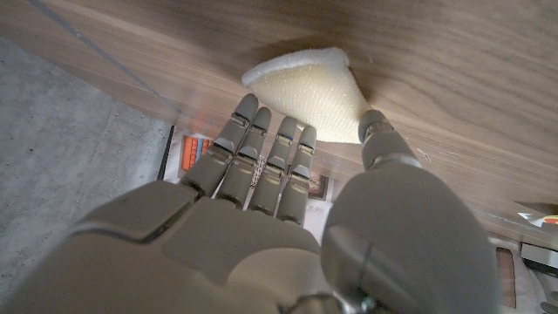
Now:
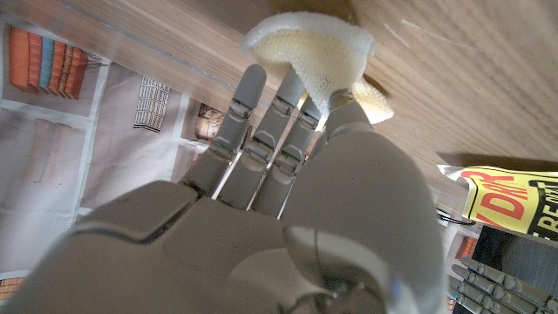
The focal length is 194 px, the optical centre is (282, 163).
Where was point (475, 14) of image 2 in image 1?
[487, 154]
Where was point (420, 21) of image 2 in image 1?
[459, 153]
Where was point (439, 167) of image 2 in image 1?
[521, 214]
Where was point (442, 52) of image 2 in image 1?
[478, 161]
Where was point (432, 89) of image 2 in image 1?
[483, 171]
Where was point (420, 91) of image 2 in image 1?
[475, 171]
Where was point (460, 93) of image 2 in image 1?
[504, 174]
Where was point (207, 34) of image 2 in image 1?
[323, 145]
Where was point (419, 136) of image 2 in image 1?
[490, 191]
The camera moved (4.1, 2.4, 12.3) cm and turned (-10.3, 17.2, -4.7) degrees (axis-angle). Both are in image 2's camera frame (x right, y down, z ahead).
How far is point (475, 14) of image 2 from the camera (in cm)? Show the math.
Same point in image 1: (487, 154)
Lens distortion: small, but non-square pixels can throw off triangulation
Depth by eye ≈ 7.3 cm
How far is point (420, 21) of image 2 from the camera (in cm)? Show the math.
Same point in image 1: (459, 153)
Lens distortion: small, but non-square pixels can throw off triangulation
Depth by eye ≈ 8.3 cm
